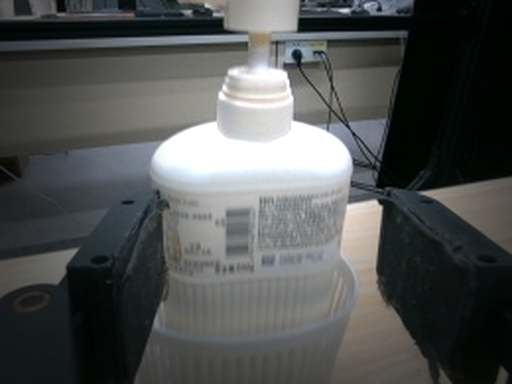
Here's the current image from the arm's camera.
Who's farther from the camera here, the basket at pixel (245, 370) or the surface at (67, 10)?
The surface at (67, 10).
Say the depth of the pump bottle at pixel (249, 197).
About 192mm.
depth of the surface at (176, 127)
About 1585mm.
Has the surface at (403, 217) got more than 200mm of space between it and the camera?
Nope.
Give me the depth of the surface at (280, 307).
About 226mm.
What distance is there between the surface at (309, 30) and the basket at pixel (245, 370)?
About 1041mm.
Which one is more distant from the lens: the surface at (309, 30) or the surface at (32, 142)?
The surface at (32, 142).
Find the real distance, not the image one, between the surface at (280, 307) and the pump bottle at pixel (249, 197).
About 69mm.
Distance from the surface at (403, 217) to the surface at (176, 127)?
About 1544mm.
